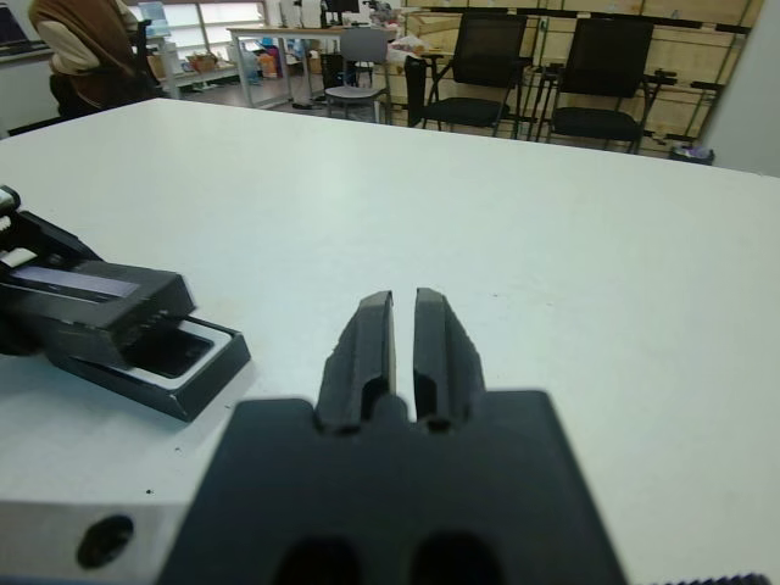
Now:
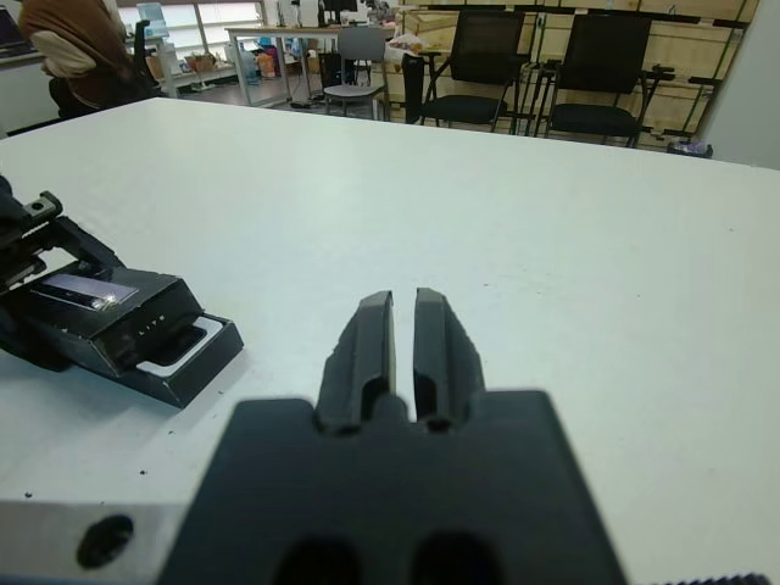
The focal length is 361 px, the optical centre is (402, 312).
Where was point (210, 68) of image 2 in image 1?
[211, 68]
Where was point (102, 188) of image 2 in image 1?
[105, 190]
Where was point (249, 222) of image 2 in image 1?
[253, 227]
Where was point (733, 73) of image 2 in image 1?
[735, 78]
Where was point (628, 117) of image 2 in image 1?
[630, 121]
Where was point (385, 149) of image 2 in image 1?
[390, 153]
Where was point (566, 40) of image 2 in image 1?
[568, 44]
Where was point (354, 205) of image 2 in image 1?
[359, 211]
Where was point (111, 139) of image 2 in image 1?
[113, 140]
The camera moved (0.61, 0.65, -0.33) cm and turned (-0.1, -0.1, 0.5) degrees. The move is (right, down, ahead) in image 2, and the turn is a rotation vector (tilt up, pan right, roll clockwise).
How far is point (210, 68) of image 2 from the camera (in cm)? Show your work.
Match in image 1: (211, 68)
Lens distortion: small
Without the rotation = (211, 68) rotated by (0.1, 0.1, -0.5) degrees = (209, 69)
Parallax in x = 209 - 210 = -1 px, too small to triangulate
Depth ≈ 371.4 cm
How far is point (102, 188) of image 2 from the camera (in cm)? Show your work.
Match in image 1: (105, 190)
Lens distortion: small
Without the rotation = (105, 190) rotated by (0.1, 0.1, -0.5) degrees = (105, 192)
Parallax in y = 192 - 188 = 4 px, too small to triangulate
Depth ≈ 43.4 cm
